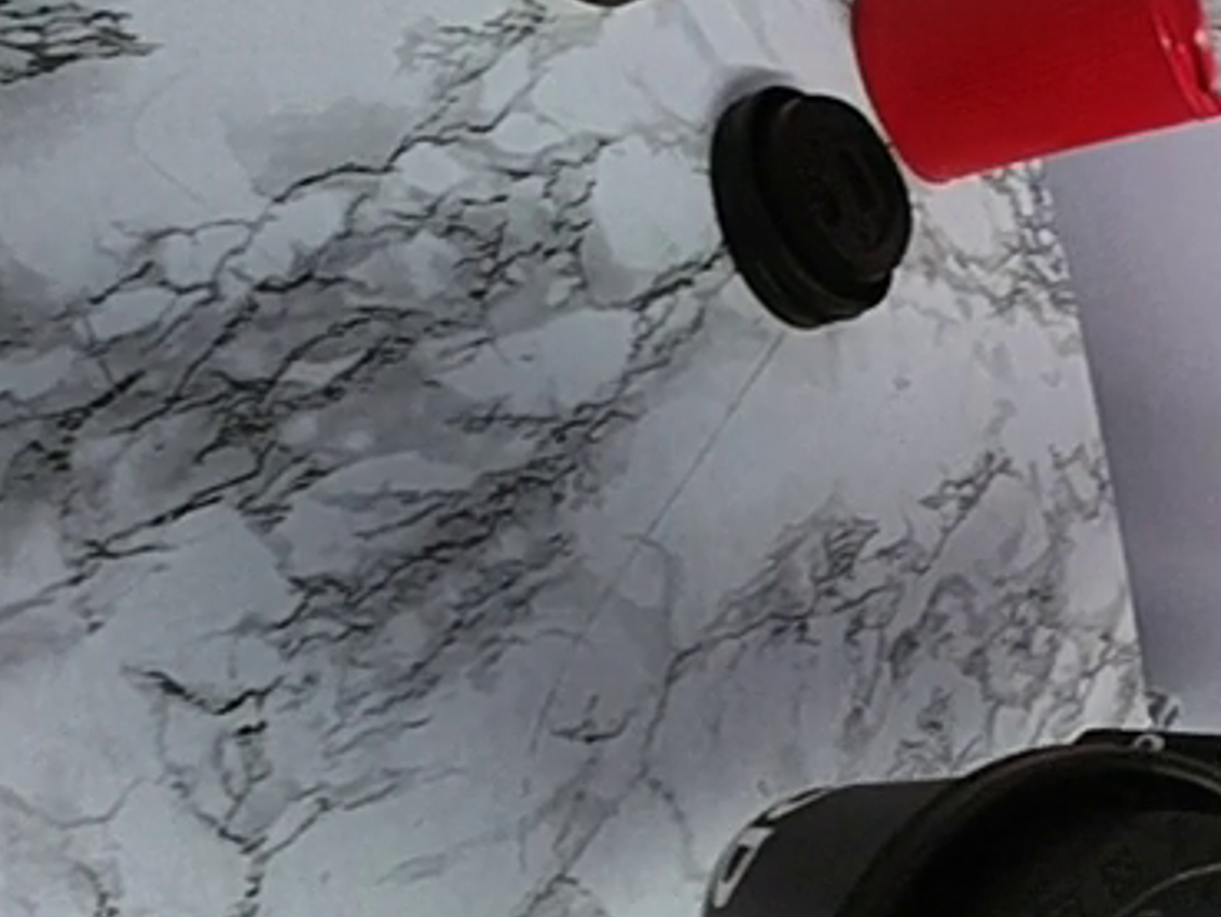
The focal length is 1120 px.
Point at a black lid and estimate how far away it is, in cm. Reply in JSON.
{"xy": [812, 203], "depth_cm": 36.8}
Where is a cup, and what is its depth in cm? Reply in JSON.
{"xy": [1047, 38], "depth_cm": 42.5}
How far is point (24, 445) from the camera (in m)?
0.181
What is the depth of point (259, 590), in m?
0.221
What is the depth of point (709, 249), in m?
0.364
